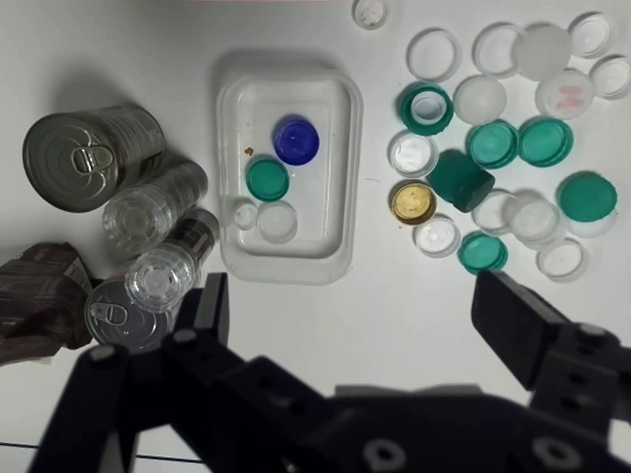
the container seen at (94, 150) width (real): 70 millimetres
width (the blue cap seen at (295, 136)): 41 millimetres
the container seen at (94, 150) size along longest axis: 116 millimetres
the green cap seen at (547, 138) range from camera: 379 millimetres
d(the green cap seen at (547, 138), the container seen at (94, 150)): 366 millimetres
